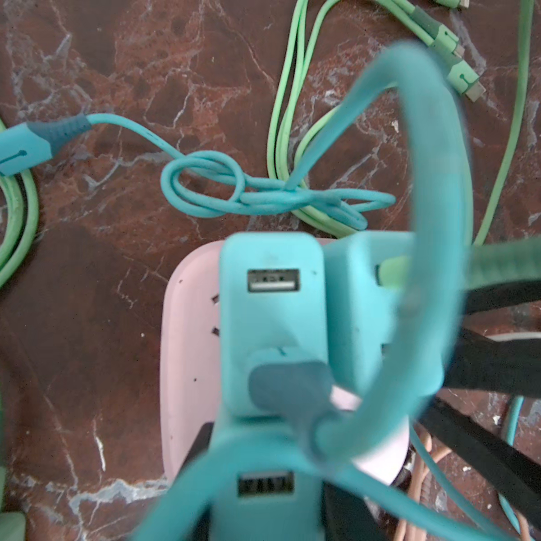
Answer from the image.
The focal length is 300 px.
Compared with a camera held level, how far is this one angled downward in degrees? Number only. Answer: 79
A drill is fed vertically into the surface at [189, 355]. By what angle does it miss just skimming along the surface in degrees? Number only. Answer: 88
